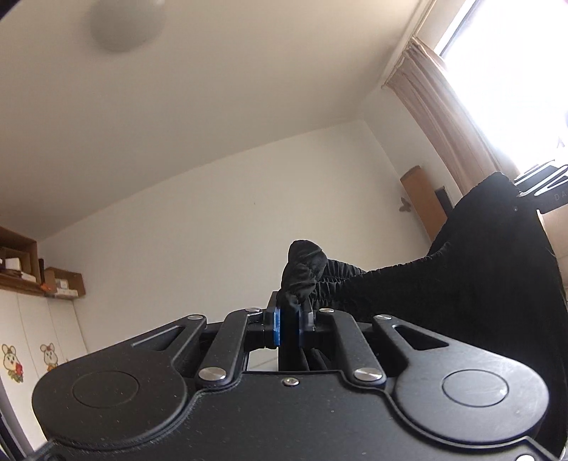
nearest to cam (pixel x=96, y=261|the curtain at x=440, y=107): The curtain at x=440, y=107.
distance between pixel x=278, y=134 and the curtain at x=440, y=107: 1.48 m.
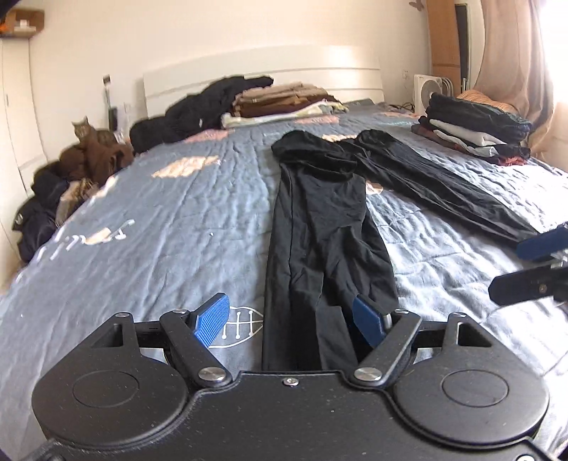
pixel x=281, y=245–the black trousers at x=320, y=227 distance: 0.06 m.
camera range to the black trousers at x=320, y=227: 0.38 m.
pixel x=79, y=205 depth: 0.81 m.
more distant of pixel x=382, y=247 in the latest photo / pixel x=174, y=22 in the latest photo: Pixel x=174, y=22 in the latest photo.
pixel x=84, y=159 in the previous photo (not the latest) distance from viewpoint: 1.37 m.
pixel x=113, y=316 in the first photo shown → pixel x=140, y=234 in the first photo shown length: 0.80 m.
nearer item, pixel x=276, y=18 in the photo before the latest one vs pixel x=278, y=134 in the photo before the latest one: Pixel x=276, y=18 in the photo before the latest one.
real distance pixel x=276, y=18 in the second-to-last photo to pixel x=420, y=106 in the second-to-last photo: 1.38 m.
